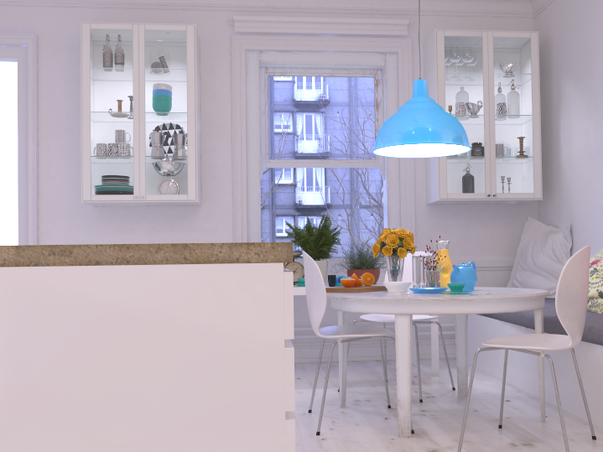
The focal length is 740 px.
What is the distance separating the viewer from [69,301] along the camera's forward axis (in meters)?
1.59

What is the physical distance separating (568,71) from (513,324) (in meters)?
2.10

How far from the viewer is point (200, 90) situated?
5870 millimetres

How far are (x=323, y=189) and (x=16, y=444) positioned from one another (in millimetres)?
7828

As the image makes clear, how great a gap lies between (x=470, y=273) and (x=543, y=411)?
76cm

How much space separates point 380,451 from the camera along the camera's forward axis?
121 inches

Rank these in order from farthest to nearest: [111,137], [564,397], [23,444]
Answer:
[111,137], [564,397], [23,444]

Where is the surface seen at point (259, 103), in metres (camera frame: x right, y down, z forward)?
(-0.34, -0.99, 6.07)

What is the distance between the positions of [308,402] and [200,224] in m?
2.14

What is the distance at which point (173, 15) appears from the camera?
233 inches

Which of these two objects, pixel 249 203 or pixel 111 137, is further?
pixel 249 203

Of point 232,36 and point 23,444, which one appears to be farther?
point 232,36

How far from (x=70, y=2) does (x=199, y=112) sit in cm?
132

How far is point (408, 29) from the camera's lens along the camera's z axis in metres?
6.04

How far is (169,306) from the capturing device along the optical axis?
1603mm

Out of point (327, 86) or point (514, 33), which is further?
point (327, 86)

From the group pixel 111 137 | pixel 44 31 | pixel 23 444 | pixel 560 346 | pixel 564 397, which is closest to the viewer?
pixel 23 444

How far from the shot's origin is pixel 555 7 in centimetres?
567

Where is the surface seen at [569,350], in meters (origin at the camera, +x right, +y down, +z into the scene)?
(1.36, 0.64, 3.72)

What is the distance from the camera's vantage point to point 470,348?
5452 mm

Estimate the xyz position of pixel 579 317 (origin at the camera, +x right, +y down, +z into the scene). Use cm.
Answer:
(111, 37, 292)

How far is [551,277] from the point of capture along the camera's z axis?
5.45 meters

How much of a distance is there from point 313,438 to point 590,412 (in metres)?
1.34
